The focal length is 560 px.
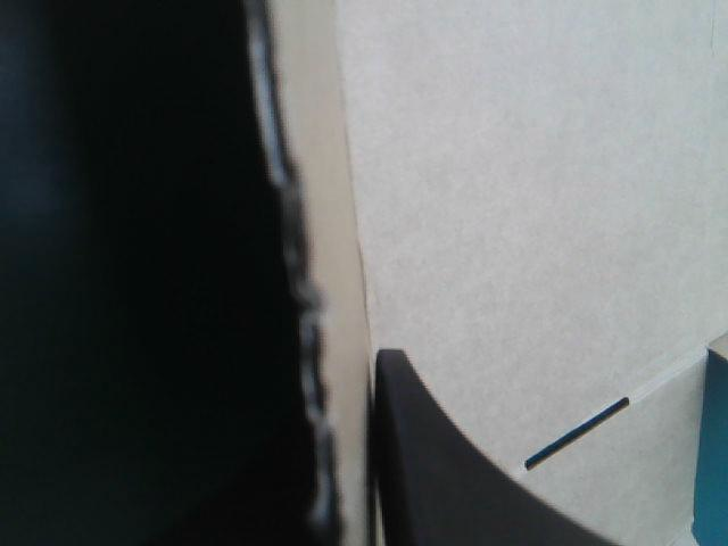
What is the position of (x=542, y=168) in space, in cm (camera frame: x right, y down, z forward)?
(6.2, -2.6, 19.3)

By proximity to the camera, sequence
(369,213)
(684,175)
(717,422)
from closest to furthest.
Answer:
(369,213) < (684,175) < (717,422)

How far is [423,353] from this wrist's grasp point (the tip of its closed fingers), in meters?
0.06

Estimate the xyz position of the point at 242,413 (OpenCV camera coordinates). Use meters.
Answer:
(-0.029, 0.042, 0.142)

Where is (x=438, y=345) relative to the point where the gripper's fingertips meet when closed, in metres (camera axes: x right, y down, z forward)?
(0.024, 0.000, 0.059)

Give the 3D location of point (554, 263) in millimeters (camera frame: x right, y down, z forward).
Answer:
(71, 7, 204)

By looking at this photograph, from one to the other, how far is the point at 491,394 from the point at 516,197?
6.9 centimetres

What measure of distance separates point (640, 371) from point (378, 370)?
0.19m

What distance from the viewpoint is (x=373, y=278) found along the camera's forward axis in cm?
16.1

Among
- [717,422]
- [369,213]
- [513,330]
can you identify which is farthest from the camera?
[717,422]

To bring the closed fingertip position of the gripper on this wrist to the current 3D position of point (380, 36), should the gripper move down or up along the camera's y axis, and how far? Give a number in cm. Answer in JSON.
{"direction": "up", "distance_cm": 8.7}

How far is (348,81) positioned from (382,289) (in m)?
0.06

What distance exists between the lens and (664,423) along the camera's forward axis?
0.878ft

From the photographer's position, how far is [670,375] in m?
0.26

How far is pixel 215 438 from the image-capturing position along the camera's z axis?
13.9 centimetres

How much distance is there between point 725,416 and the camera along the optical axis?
280 mm

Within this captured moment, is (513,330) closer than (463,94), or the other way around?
(463,94)

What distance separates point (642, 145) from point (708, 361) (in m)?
0.13

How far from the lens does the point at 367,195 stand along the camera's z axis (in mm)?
156

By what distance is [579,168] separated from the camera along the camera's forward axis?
0.20 m

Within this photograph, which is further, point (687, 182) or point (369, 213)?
point (687, 182)

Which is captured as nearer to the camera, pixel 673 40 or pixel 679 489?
pixel 673 40

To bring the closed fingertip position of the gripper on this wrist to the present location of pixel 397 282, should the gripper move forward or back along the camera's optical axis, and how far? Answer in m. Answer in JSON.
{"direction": "forward", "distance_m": 0.046}

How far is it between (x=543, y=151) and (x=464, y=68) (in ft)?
0.15

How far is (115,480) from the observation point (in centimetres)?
12.8

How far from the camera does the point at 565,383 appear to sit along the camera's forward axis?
0.22 m

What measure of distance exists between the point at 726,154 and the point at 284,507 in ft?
0.88
